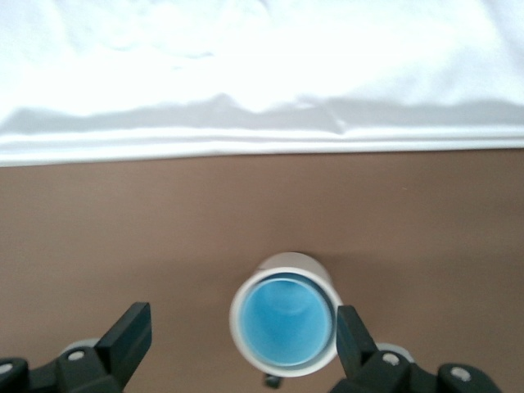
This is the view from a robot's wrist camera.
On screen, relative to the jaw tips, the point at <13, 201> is higher.
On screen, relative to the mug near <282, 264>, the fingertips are lower.
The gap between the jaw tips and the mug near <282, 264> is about 5.0 inches.
